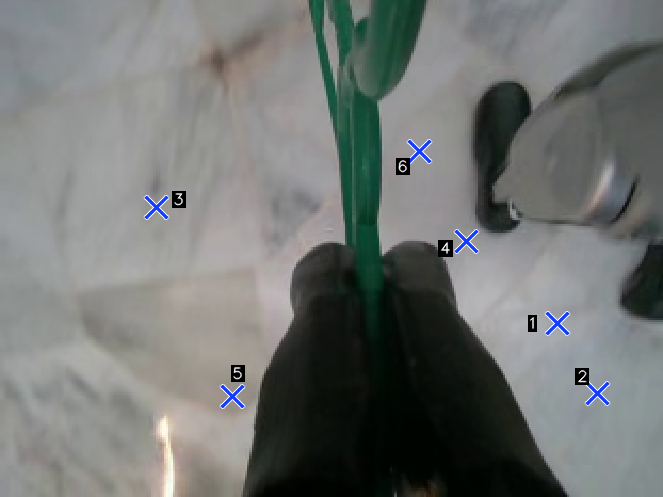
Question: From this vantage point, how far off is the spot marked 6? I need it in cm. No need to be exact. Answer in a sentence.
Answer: The spot marked 6 is at a depth of 56 centimeters.

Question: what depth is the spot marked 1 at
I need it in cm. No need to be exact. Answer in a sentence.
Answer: The camera is separated from the spot marked 1 by 58 centimeters.

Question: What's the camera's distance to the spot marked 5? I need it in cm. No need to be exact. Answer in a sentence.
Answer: The photo places the spot marked 5 at a depth of 68 centimeters.

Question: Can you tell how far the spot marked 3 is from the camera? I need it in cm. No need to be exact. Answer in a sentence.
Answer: Judging by eye, the spot marked 3 is 63 centimeters from the camera.

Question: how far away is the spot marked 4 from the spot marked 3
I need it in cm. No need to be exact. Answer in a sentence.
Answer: A string stretched from the spot marked 3 to the spot marked 4 would measure 46 centimeters.

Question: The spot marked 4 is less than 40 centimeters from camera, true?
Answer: No.

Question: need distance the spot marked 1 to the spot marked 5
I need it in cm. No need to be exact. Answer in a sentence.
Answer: Between the spot marked 1 and the spot marked 5, the distance is 50 centimeters.

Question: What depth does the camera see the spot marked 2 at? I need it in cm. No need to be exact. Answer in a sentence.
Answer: The spot marked 2 has a depth from the camera of 59 centimeters.

